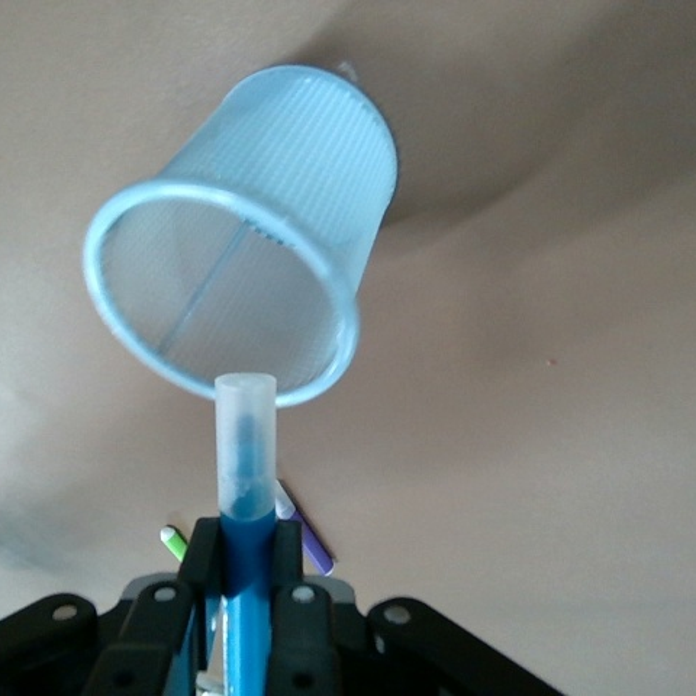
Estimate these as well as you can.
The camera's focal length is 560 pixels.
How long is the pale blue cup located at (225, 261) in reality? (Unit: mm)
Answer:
125mm.
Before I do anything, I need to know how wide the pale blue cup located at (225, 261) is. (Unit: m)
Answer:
roughly 0.079m
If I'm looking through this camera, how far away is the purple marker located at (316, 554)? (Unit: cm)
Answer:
Somewhere near 48.4cm.
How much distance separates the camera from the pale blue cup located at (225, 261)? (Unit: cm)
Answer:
Close to 24.1cm.
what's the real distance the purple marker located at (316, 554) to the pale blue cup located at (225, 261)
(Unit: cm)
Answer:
That's roughly 32.8cm.
